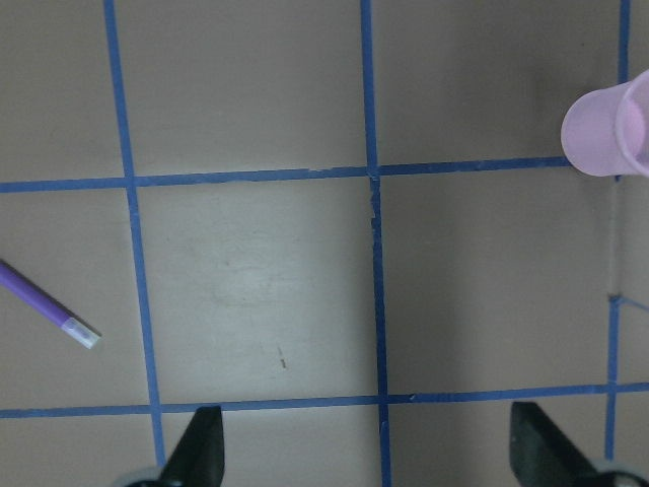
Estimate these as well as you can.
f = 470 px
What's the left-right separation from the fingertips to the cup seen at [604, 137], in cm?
21.2 cm to the right

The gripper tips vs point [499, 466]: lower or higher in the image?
higher

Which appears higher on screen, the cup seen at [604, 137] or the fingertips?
the cup seen at [604, 137]

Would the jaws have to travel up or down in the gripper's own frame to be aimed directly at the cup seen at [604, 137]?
up

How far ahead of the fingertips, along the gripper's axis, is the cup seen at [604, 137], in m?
about 0.238 m

